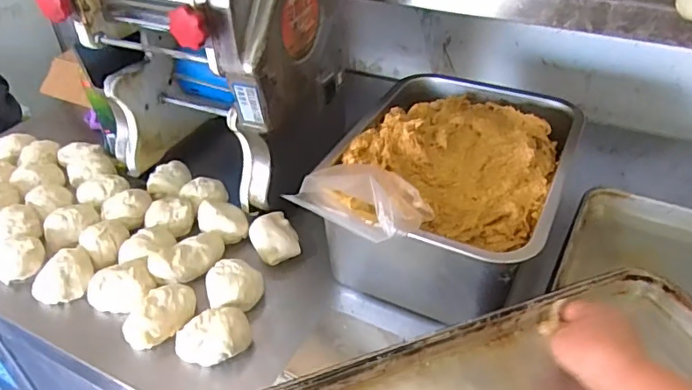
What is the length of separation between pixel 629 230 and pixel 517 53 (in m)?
0.466

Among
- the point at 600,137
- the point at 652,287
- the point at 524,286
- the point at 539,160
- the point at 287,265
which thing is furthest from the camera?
the point at 600,137

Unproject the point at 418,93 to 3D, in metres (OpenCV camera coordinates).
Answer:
(0.109, -0.153, 0.800)

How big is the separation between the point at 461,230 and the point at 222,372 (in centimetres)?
31.3

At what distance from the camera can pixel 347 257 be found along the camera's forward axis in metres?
0.661

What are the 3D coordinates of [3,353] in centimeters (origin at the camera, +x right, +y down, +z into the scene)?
(-53.5, 24.7, 82.0)

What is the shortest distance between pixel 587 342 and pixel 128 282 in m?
0.512

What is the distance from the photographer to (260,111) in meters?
0.641

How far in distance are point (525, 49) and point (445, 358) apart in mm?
713

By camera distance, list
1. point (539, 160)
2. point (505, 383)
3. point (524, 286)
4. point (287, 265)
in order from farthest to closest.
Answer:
point (524, 286) > point (287, 265) > point (539, 160) > point (505, 383)

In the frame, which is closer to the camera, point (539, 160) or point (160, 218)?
point (539, 160)

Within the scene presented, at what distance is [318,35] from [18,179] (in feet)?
1.726

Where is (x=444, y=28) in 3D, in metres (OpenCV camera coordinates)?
(0.191, -0.324, 1.040)

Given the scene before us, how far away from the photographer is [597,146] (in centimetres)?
91.4

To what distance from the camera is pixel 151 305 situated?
0.617 m

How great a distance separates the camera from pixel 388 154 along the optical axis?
649 mm

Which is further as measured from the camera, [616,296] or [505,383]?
[616,296]

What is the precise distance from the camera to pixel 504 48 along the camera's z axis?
103.0 cm

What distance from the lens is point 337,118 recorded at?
846mm

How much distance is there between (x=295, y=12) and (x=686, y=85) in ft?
2.237

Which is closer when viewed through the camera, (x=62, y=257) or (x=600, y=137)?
(x=62, y=257)

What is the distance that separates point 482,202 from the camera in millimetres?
605

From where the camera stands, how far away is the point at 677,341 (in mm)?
552
